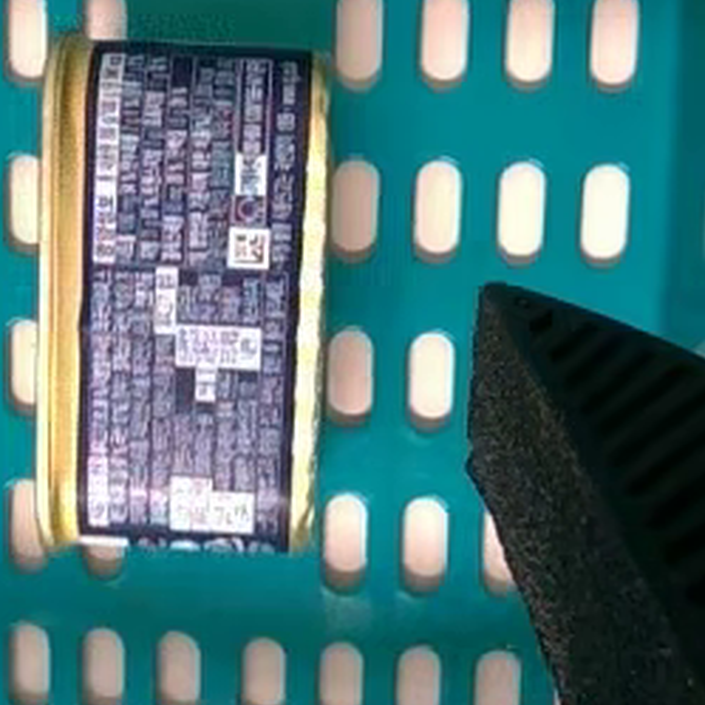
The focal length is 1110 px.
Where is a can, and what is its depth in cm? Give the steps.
Location: (188, 298)
Edge pixels: (173, 548), (189, 47)
Size in pixels = √((189 − 173)² + (548 − 47)²) = 501 px
True size ≈ 9.2 cm
Distance from the camera = focal length × true size ÷ size in pixels = 1110 × 9.2 ÷ 501 = 20.4 cm
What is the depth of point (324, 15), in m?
0.24
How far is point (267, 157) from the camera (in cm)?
19.6
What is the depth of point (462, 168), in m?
0.24
